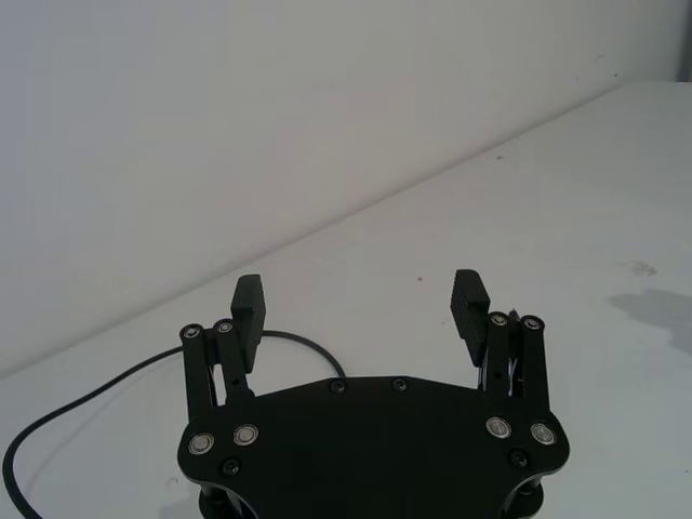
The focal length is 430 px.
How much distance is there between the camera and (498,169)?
24.34 inches

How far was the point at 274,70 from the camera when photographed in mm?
440

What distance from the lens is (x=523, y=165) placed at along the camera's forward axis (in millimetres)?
613

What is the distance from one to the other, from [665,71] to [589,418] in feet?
3.02

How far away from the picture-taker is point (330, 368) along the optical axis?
1.195ft

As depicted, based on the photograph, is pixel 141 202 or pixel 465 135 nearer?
pixel 141 202

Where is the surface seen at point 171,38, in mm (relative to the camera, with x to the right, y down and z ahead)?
(-155, -199, 377)

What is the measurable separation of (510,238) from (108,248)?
42.1 centimetres

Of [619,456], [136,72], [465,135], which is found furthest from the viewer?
[465,135]

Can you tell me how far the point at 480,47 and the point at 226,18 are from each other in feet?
1.18

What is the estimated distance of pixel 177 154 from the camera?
1.370 ft

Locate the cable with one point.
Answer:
[107, 384]

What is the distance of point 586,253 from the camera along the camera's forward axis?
0.43 meters

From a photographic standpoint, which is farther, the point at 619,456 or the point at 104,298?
the point at 104,298

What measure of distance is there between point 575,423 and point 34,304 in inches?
18.30

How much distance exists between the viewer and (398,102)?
54.2 cm

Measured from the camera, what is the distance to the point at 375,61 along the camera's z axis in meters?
0.50

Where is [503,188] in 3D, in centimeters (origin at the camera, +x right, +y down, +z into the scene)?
(21.3, -9.8, 57.0)
